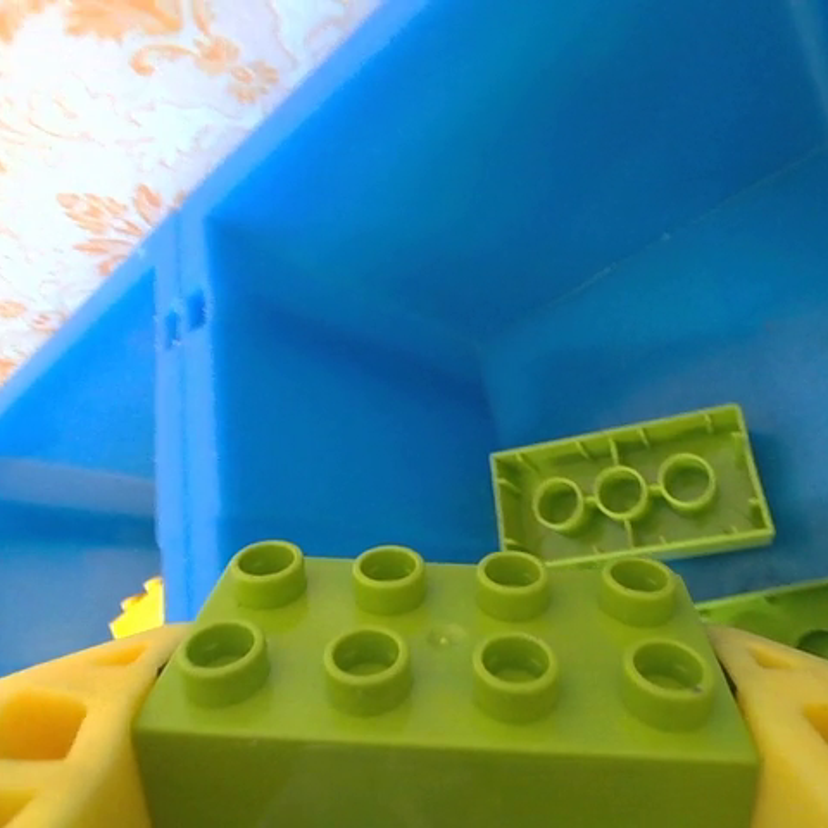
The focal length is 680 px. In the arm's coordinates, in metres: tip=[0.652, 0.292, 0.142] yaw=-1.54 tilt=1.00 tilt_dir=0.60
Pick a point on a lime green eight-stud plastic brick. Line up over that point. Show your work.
Lime green eight-stud plastic brick: at (445, 664)
Spot straight below the gripper: (454, 662)
Error right in the image ~ 0.013 m
Error up in the image ~ 0.001 m
Image right, in the arm's axes = (cos(yaw), sin(yaw)) = (cos(-1.54), sin(-1.54)) = (0.031, -1.000)
Image up, in the arm's axes = (-sin(yaw), cos(yaw)) = (1.000, 0.031)
Move = error right * image right + error up * image up = 0.013 * (0.031, -1.000) + 0.001 * (1.000, 0.031) = (0.001, -0.013) m
Target = tip + move = (0.652, 0.292) + (0.001, -0.013) = (0.653, 0.279) m
Length of the move = sqrt(0.001**2 + (-0.013)**2) = 0.013 m
Lined up to begin with (within 0.02 m)? 0.013 < 0.02, so yes
